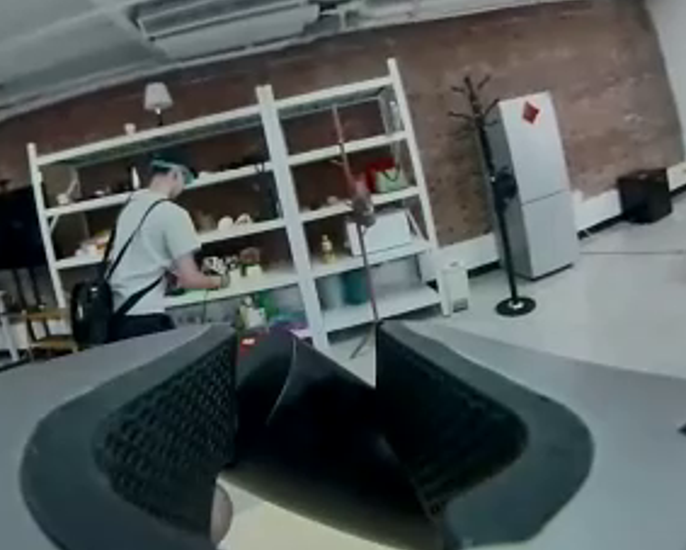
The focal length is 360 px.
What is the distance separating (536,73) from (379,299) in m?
2.684

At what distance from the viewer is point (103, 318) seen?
125.7 cm

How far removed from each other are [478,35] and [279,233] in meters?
2.670

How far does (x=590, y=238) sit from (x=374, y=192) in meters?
2.497

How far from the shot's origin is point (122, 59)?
2.494 m

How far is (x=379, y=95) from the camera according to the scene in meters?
2.842

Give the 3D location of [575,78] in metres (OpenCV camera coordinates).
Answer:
(2.517, -1.851, 3.126)

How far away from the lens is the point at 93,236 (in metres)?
2.883

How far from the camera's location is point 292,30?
2492 mm

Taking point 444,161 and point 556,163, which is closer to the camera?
point 556,163

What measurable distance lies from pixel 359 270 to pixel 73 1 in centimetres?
293.0

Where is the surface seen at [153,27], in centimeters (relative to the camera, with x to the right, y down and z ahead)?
(-133.8, -167.0, 191.8)

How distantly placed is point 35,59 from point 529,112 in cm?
433.3

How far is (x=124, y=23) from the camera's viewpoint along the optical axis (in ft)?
6.077

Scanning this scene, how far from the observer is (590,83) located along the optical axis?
10.370 feet

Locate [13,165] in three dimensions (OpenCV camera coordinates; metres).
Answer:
(-3.231, -0.835, 2.635)

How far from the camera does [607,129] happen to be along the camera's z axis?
3317 mm

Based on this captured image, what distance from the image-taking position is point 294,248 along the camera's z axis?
252.5cm

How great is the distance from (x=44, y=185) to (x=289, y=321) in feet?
7.486

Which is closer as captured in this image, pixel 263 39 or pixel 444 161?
pixel 263 39
